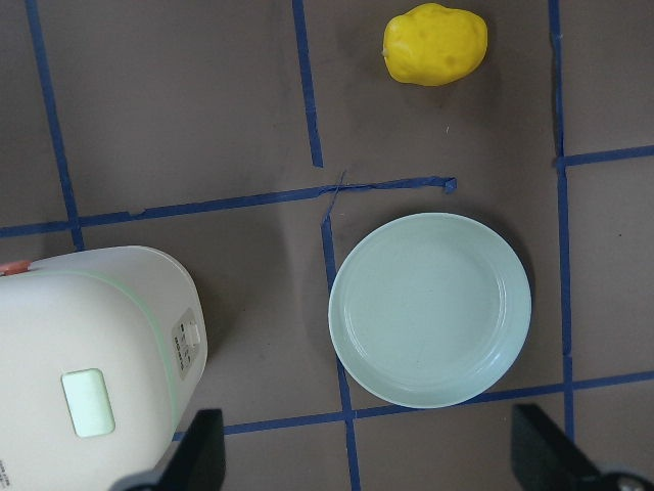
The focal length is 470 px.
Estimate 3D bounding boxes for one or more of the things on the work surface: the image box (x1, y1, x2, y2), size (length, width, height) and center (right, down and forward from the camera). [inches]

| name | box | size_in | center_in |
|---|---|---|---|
| yellow bell pepper | [382, 3, 487, 86] | [3.4, 2.5, 2.1] | [3.6, -6.8, 16.3] |
| white plate | [329, 213, 531, 408] | [7.6, 7.6, 0.8] | [4.0, 2.6, 18.7] |

